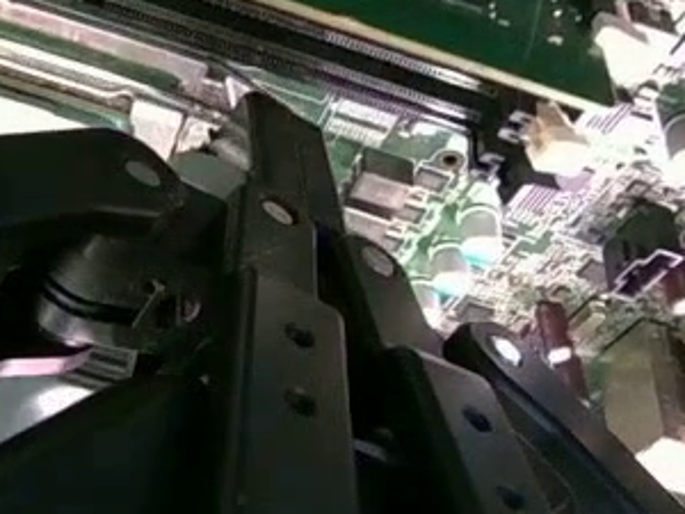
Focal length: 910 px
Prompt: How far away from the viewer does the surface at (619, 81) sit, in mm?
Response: Approx. 136 mm

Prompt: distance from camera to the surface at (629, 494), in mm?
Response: Approx. 108 mm

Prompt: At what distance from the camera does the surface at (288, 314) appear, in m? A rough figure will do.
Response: Approx. 0.09 m

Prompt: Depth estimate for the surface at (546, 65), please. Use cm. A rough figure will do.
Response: Approx. 12 cm

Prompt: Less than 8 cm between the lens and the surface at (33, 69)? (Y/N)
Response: N

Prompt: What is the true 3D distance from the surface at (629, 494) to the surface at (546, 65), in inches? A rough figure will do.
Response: Approx. 2 in

